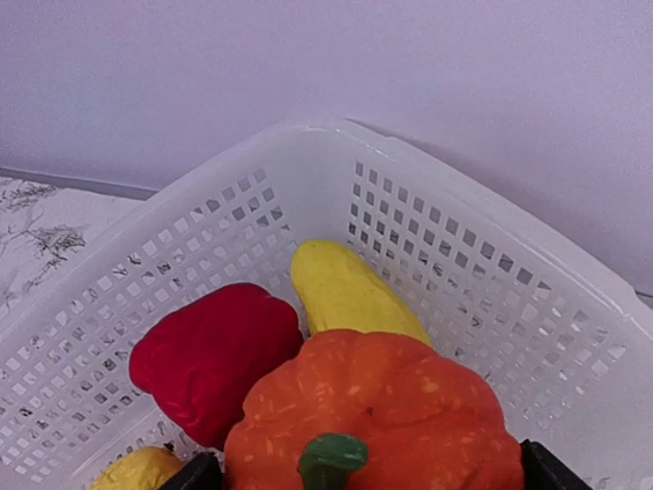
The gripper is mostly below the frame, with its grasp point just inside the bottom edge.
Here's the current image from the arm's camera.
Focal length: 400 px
### Need to align with the yellow fruit seen at (130, 480): what's my horizontal and vertical correction?
(A) right: 5 in, down: 3 in
(B) left: 5 in, down: 3 in
(C) right: 5 in, up: 3 in
(D) left: 5 in, up: 3 in
B

### would 5 in of forward travel leave the gripper short of the basket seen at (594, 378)
(A) Yes
(B) No
B

### What is the lateral distance, with direction, from the gripper tips to the basket?
(A) right: 4 in
(B) left: 4 in
A

### Would moving the gripper 2 in in its pointing direction leave it still before the yellow fruit seen at (130, 480)?
(A) No
(B) Yes
A

